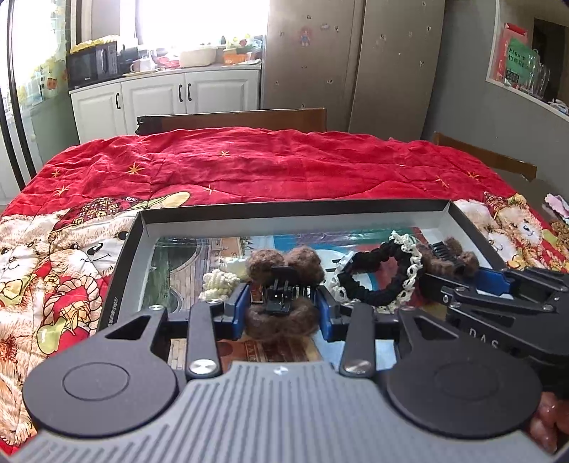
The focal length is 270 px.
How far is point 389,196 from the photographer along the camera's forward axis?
321 millimetres

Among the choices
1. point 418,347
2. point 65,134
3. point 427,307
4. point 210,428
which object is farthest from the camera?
point 65,134

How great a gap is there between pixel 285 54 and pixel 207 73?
578 millimetres

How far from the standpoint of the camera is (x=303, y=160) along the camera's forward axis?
0.361m

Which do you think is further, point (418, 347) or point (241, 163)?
point (241, 163)

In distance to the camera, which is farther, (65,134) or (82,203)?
(65,134)

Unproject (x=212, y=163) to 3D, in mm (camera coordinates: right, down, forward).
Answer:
(-95, -85, 345)

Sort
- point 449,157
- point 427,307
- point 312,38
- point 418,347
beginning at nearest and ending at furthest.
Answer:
point 418,347, point 427,307, point 449,157, point 312,38

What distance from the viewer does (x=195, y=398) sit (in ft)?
0.155

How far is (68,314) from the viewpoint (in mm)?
153

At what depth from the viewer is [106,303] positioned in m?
0.132

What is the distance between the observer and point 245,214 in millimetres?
224

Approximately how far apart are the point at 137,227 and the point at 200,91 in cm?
151.2

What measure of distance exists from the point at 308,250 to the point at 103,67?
74.03 inches

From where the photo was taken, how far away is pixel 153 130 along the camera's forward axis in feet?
1.791

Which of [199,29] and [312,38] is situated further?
[199,29]

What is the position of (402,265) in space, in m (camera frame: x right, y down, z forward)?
(0.089, 0.029, 0.182)

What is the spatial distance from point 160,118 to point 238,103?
105.7 cm

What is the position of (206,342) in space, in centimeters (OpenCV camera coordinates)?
(-2.3, 3.5, 7.3)

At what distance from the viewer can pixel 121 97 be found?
133.7 centimetres

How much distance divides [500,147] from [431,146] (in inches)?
28.90

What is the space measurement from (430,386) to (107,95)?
1.944 m

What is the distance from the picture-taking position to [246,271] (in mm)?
148
